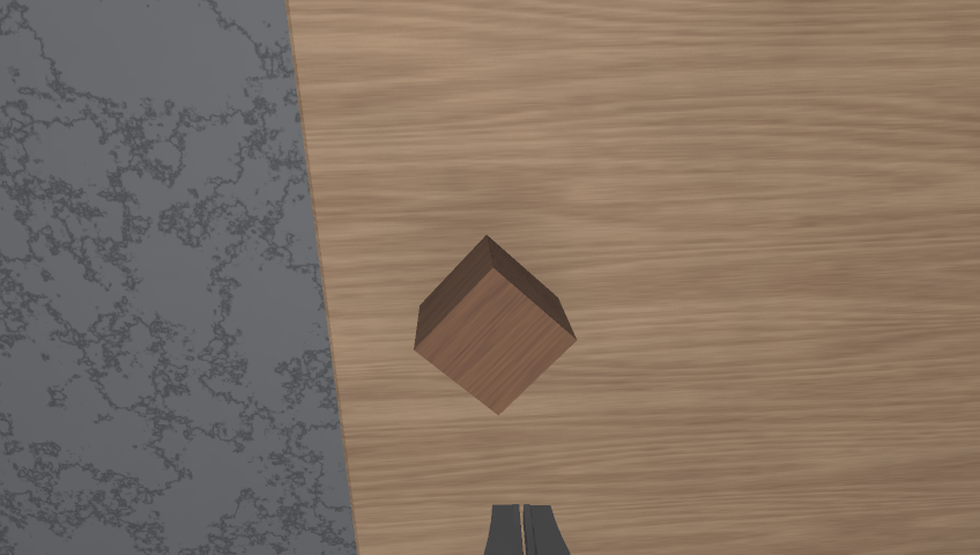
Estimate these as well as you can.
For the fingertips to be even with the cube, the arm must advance 4.4 inches.
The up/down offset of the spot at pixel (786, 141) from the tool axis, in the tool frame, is 2.8 inches up.
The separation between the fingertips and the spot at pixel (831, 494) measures 11.5 inches.
